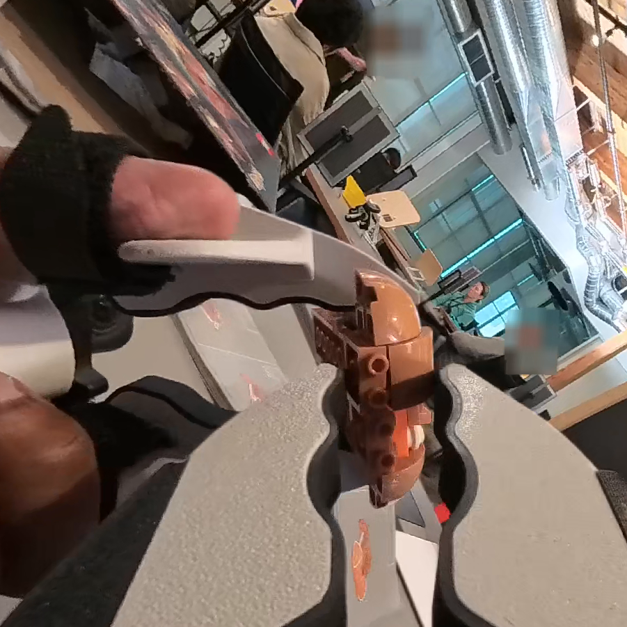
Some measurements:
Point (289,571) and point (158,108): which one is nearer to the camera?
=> point (289,571)
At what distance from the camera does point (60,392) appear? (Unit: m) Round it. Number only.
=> 0.15
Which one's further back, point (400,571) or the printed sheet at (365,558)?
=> point (400,571)
